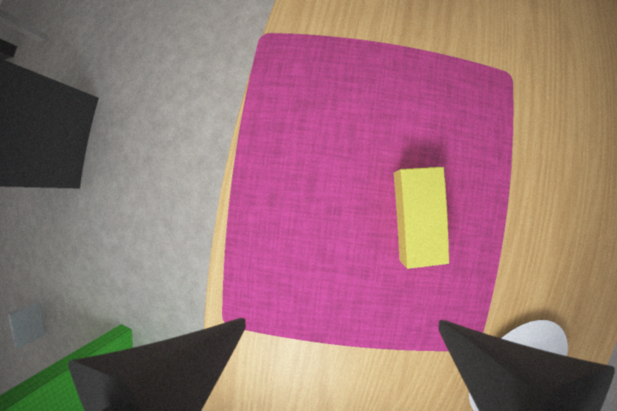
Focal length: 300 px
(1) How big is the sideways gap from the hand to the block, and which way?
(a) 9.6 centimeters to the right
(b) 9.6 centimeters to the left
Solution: a
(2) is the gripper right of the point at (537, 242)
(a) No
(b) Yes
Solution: a
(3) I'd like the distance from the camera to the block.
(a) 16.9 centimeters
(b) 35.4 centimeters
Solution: b
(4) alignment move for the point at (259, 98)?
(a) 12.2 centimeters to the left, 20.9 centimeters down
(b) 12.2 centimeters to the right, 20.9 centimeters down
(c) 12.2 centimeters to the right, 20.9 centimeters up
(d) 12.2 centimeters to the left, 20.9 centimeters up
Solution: d
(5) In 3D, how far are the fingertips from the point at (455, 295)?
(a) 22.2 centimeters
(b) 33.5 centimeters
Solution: b
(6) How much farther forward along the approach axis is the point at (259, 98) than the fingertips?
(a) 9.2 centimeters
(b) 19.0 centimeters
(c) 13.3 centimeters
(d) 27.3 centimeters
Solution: d
